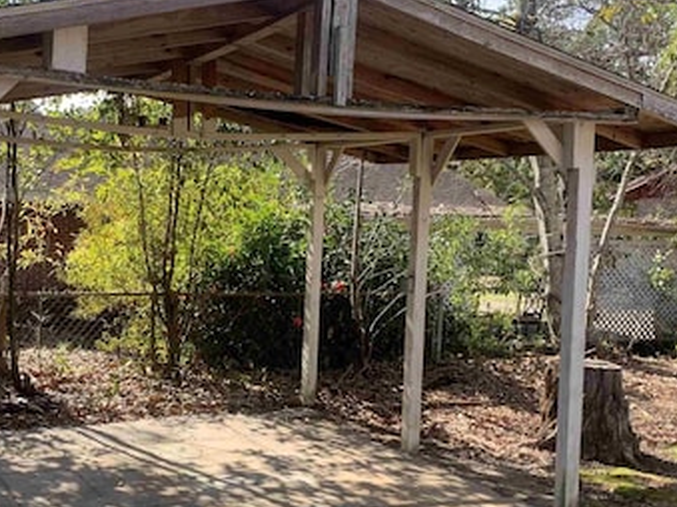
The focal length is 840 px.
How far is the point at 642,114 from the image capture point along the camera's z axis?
202 inches

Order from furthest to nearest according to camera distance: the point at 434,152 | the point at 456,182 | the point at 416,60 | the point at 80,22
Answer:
the point at 456,182, the point at 434,152, the point at 416,60, the point at 80,22

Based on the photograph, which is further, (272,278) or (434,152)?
(272,278)

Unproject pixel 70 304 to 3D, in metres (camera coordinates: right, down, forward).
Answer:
(-3.46, 0.65, 10.52)

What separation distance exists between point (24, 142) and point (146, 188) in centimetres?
278

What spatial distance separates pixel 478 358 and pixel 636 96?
5.96m

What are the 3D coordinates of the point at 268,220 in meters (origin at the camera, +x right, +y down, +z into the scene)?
(-0.83, -0.38, 9.85)

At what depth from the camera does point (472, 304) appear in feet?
35.6

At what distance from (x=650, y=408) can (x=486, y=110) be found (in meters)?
4.94

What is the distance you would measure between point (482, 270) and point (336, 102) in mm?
7342

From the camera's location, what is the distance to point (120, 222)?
9128 mm

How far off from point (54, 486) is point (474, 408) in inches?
174

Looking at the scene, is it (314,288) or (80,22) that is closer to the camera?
(80,22)

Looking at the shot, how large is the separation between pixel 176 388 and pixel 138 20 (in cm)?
525

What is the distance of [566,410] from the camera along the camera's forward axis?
206 inches

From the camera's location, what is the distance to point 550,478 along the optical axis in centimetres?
605

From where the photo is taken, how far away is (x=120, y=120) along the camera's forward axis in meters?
8.18

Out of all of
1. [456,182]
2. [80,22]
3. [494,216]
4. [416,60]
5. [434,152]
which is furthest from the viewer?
[456,182]

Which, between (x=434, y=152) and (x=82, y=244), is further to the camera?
(x=82, y=244)

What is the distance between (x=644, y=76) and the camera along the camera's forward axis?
11280 millimetres

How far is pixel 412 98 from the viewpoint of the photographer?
5873 millimetres

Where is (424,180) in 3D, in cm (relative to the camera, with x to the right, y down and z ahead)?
(63, -53, 645)

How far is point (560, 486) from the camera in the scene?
5.19 m
